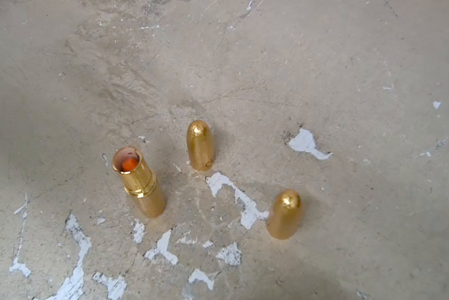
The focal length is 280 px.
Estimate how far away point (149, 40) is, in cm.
28.5
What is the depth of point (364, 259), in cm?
17.4
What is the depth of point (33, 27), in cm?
30.9
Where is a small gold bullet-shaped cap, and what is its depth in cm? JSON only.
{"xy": [287, 210], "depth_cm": 15.6}
